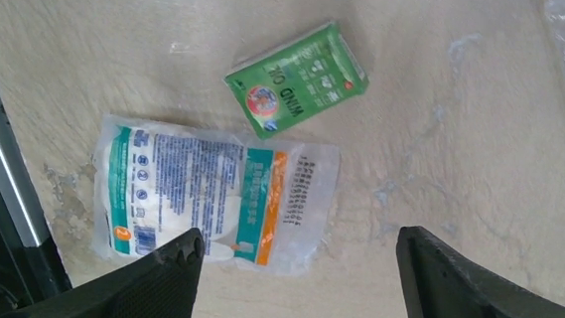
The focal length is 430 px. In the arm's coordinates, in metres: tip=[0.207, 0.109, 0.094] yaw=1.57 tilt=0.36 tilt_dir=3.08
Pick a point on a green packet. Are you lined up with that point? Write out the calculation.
Green packet: at (298, 79)
Going straight down, the gripper lands at: (311, 137)
Gap right in the picture ≈ -0.005 m
Gap up in the picture ≈ 0.037 m
Picture right, in the arm's axes = (cos(yaw), sin(yaw)) = (cos(1.57), sin(1.57)) = (0.001, 1.000)
Picture up, in the arm's axes = (-sin(yaw), cos(yaw)) = (-1.000, 0.001)
Move = gap right · picture right + gap up · picture up = -0.005 · (0.001, 1.000) + 0.037 · (-1.000, 0.001) = (-0.037, -0.005) m
New position = tip + move = (0.207, 0.109) + (-0.037, -0.005) = (0.170, 0.104) m
Distance to move = √((-0.037)² + (-0.005)²) = 0.037 m
Lined up (within 0.02 m)? 0.037 ≥ 0.02, so no
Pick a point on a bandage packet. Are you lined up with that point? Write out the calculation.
Bandage packet: at (202, 195)
Going straight down, the gripper lands at: (311, 137)
Gap right in the picture ≈ -0.060 m
Gap up in the picture ≈ -0.030 m
Picture right, in the arm's axes = (cos(yaw), sin(yaw)) = (cos(1.57), sin(1.57)) = (0.001, 1.000)
Picture up, in the arm's axes = (-sin(yaw), cos(yaw)) = (-1.000, 0.001)
Move = gap right · picture right + gap up · picture up = -0.060 · (0.001, 1.000) + (-0.030) · (-1.000, 0.001) = (0.030, -0.060) m
New position = tip + move = (0.207, 0.109) + (0.030, -0.060) = (0.237, 0.049) m
Distance to move = √(0.030² + (-0.060)²) = 0.067 m
Lined up (within 0.02 m)? 0.067 ≥ 0.02, so no
